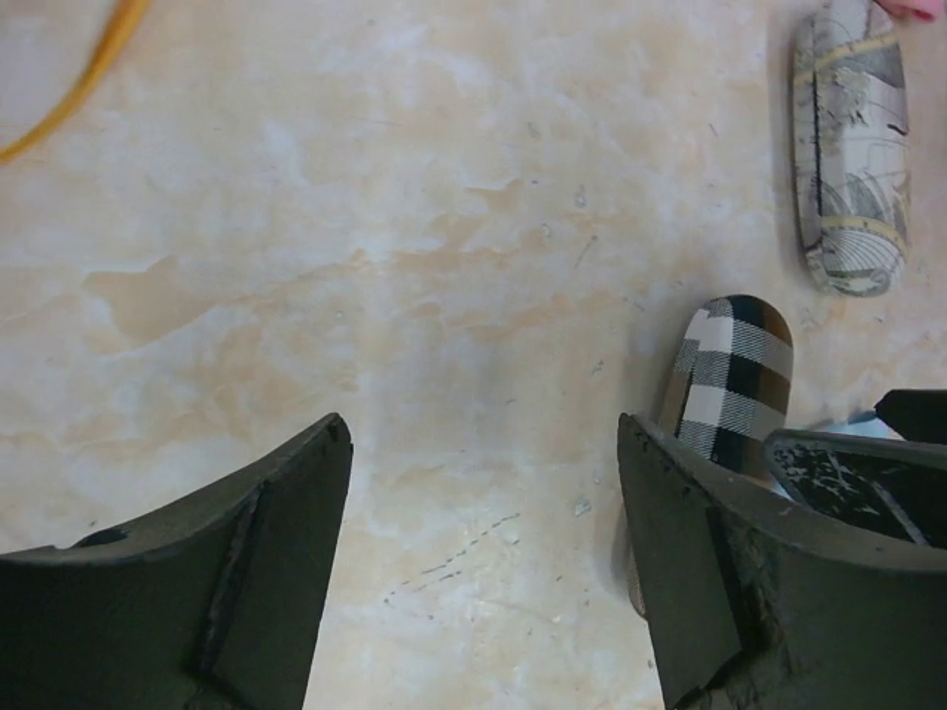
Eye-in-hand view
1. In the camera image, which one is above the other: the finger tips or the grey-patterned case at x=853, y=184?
The grey-patterned case at x=853, y=184.
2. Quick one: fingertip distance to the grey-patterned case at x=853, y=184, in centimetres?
25.4 cm.
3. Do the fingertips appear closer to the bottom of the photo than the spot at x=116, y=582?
No.
